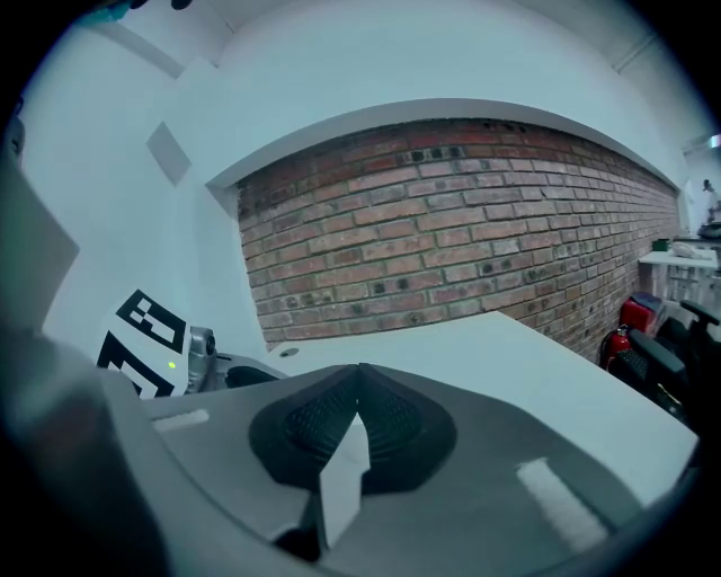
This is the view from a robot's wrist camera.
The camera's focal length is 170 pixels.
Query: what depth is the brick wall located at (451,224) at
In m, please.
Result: About 0.488 metres.
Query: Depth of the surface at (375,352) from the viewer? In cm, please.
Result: About 44.9 centimetres.
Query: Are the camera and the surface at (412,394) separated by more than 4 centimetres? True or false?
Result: True.
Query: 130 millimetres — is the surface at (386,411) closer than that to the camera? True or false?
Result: True.
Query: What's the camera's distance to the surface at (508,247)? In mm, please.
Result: About 462 millimetres.
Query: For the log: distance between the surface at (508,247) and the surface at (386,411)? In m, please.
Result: About 0.651 metres.
